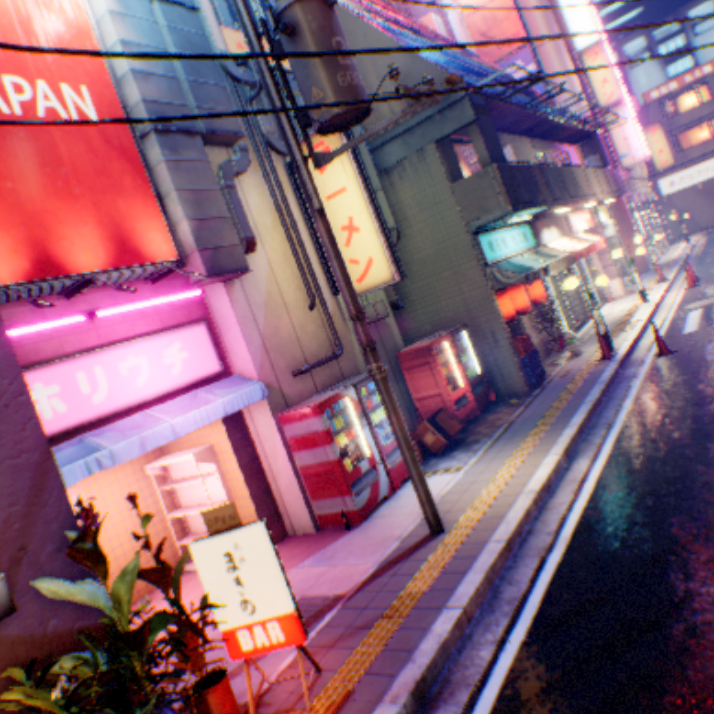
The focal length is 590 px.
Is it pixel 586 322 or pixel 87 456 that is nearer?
pixel 87 456

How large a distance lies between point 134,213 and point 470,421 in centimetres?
884

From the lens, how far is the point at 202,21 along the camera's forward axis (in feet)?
35.2

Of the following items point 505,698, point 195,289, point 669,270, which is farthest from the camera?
point 669,270

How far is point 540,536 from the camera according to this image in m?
7.59

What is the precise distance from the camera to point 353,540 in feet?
29.9

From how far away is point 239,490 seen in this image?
10.1 metres

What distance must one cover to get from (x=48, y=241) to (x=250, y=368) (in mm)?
3848

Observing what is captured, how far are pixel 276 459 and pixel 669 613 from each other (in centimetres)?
634

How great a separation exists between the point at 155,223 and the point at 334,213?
405cm

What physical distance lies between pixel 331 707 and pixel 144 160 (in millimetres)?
7734

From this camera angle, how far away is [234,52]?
11.2 meters

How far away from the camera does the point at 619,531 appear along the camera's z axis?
23.2 ft

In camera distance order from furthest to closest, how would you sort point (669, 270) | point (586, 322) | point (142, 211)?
point (669, 270) > point (586, 322) > point (142, 211)

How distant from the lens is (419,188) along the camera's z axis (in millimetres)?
14744

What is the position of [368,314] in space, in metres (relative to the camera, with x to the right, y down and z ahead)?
(0.20, -0.93, 12.50)

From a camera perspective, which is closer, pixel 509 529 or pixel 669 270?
pixel 509 529

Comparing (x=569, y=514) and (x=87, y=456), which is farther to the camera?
(x=569, y=514)

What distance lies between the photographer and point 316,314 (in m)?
11.7

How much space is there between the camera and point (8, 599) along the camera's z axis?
4446 millimetres

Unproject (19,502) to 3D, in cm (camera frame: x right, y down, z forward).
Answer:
(-283, 120, 482)

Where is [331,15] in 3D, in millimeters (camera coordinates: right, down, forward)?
(-339, -4297, 7134)

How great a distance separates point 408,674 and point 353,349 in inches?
298
